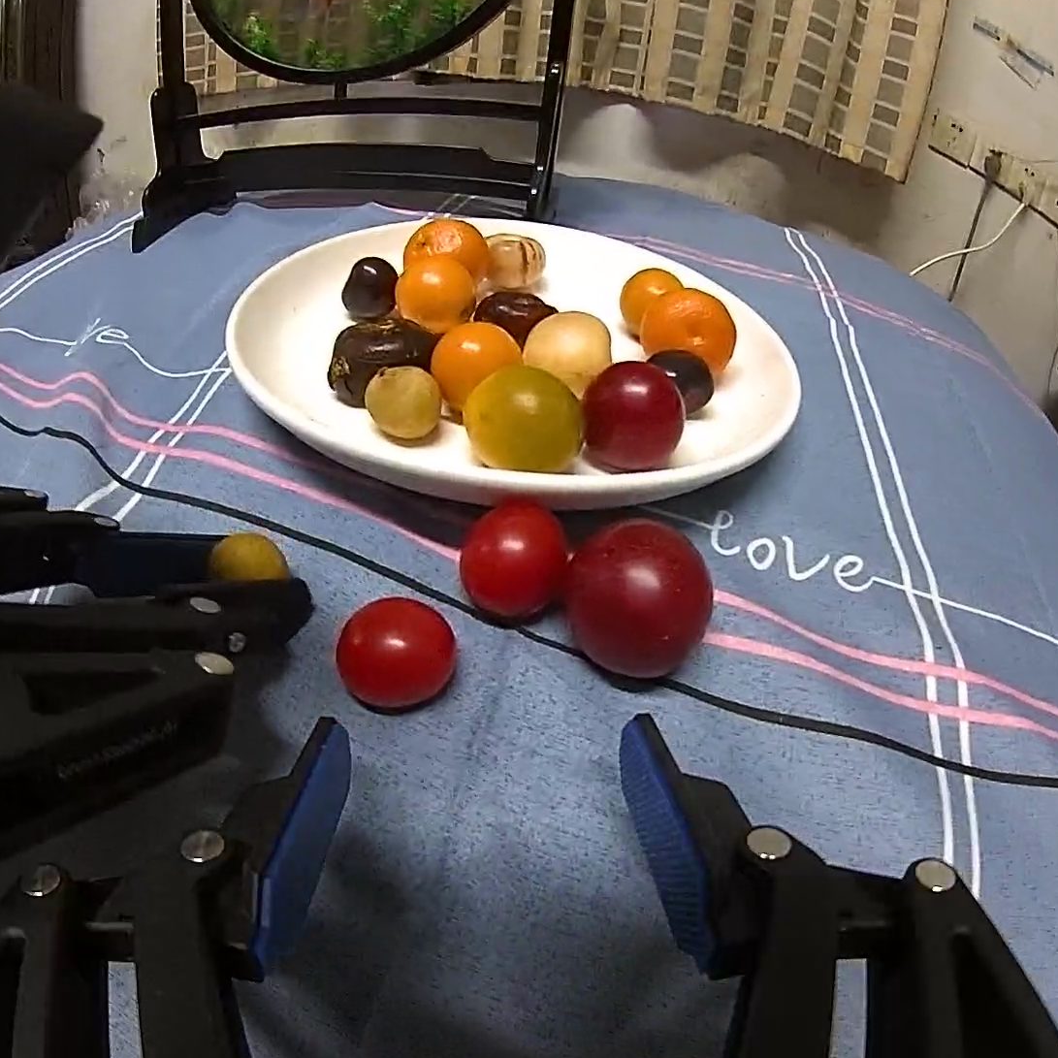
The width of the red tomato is 3 cm.
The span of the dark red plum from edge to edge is 4 cm.
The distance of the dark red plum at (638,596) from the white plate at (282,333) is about 21 cm.
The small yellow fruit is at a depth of 16 cm.
